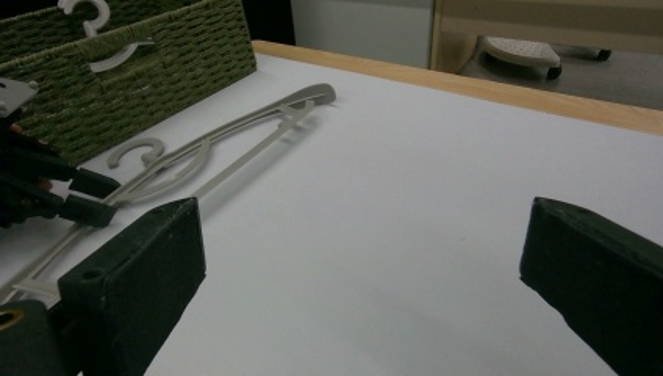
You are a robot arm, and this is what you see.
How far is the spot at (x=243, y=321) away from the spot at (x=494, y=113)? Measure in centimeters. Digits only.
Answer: 34.2
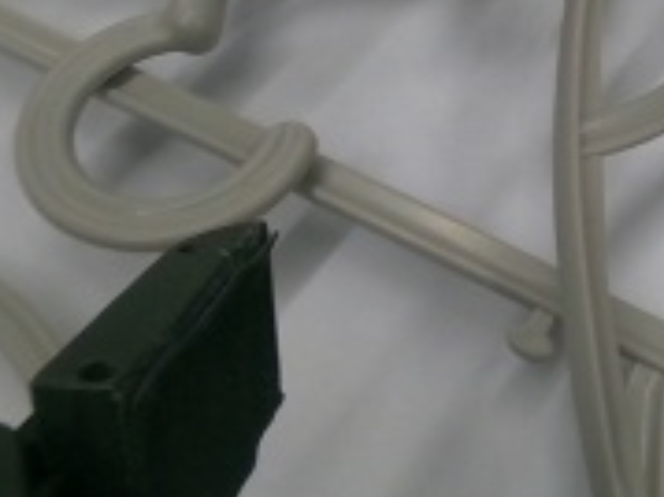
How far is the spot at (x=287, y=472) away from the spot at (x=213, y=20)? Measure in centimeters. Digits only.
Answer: 10.4
